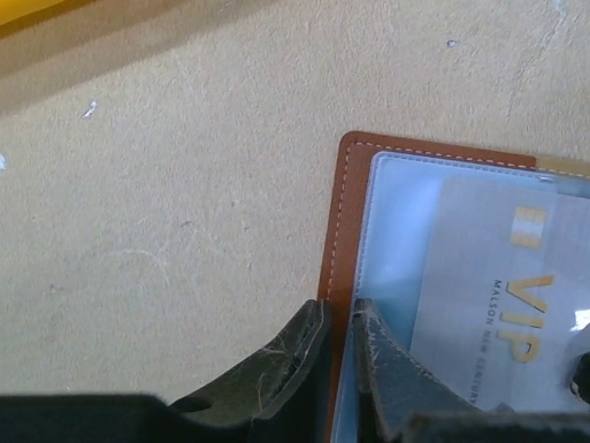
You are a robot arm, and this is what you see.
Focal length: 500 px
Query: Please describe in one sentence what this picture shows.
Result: Two dark gripper fingers are positioned at the edge of a brown stitched holder with a clear cover and a pale card bearing gold lettering, all on a beige surface.
Query: When you look at this picture and think about how far things are from the camera, which would you say is nearer, the spot at pixel (564, 281) or the spot at pixel (76, 276)?
Result: the spot at pixel (564, 281)
Query: Depth-wise, which is further back, the brown wallet @ (342, 212) or the spot at pixel (534, 215)?
Result: the brown wallet @ (342, 212)
Query: The spot at pixel (212, 260) — depth, in millimetres?
Result: 165 millimetres
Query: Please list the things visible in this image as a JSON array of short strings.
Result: ["beige surface", "brown stitched holder", "clear plastic window", "white card with gold lettering", "black gripper fingers", "yellow object at the top left edge"]
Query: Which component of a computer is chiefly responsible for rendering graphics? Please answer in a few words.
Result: The graphics processing unit (GPU).
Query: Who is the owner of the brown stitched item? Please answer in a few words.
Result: The photo cannot show that.
Query: how far is it the brown wallet @ (342, 212) to the spot at pixel (534, 215)
Report lengths in millimetres.
Result: 57 millimetres
